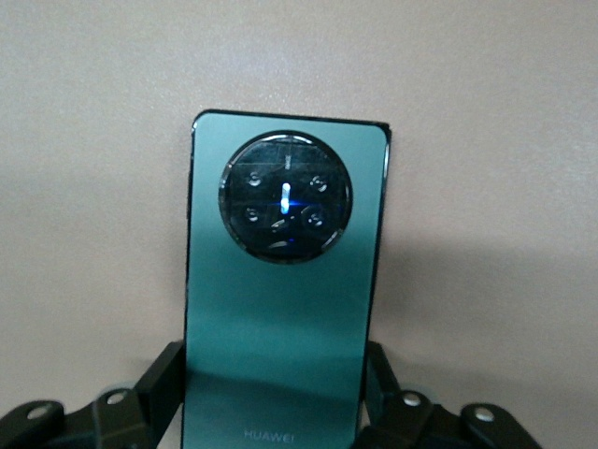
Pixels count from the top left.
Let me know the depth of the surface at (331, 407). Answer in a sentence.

The distance from the camera to the surface at (331, 407) is 14.1 centimeters.

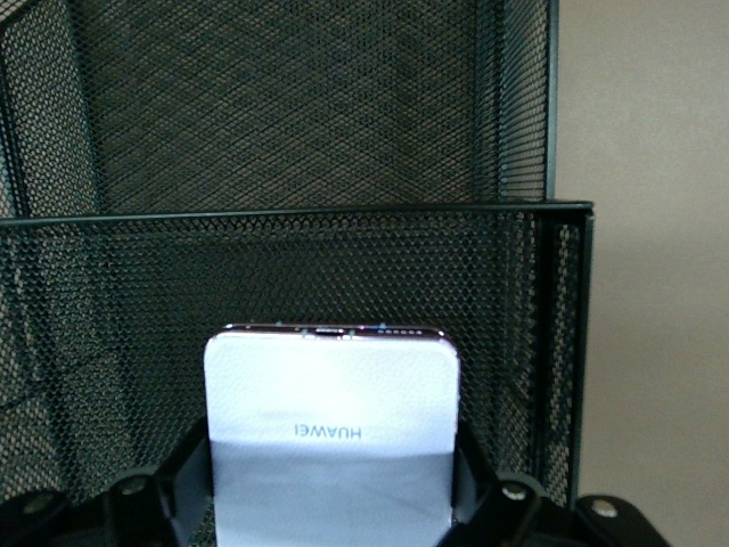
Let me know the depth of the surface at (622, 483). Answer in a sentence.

The distance from the camera to the surface at (622, 483) is 31.0 centimeters.

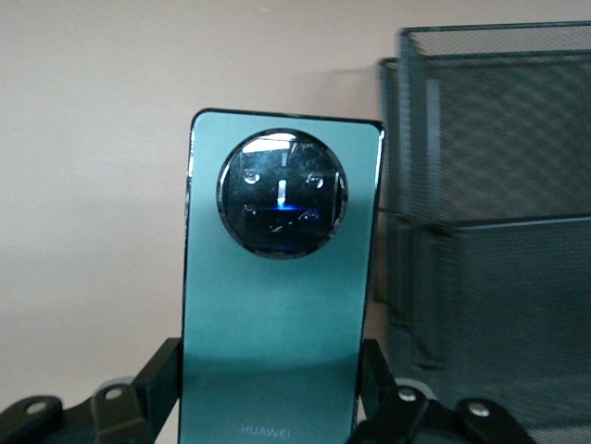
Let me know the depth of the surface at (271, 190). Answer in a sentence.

The distance from the camera to the surface at (271, 190) is 13.0 centimeters.

